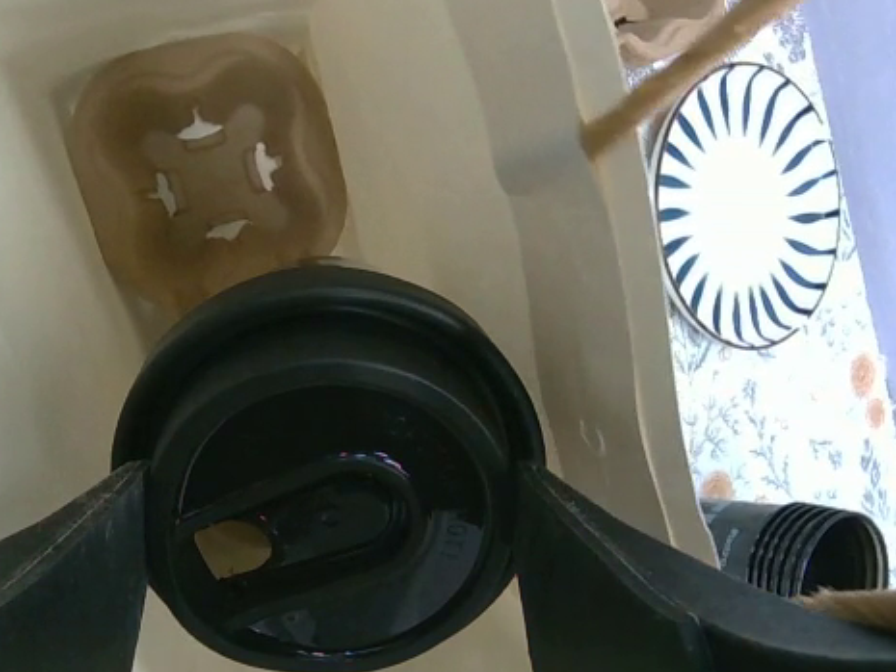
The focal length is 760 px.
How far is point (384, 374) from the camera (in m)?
0.130
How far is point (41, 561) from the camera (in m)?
0.094
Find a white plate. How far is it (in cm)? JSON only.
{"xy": [746, 170], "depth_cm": 54.9}
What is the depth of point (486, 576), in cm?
14.8
